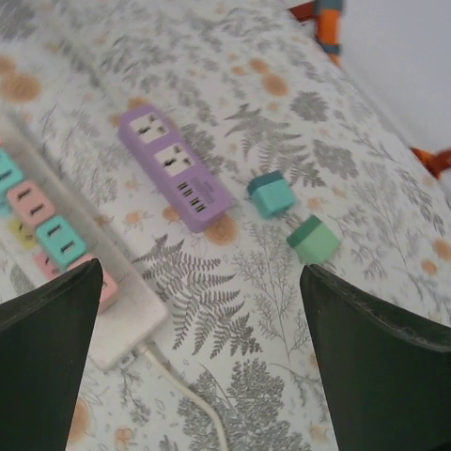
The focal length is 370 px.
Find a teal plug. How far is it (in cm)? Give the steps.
Pixel: (271, 193)
Edges: (261, 175), (281, 212)
Size in pixels = √((281 − 261)² + (212 − 175)²) = 42 px
Real size ≈ 4.9 cm
Depth = focal length × real size ÷ size in pixels = 370 × 4.9 ÷ 42 = 43.2 cm
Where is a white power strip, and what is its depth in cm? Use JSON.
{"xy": [129, 321], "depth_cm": 32.8}
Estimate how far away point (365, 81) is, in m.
0.59
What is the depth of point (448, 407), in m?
0.06
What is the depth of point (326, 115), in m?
0.54
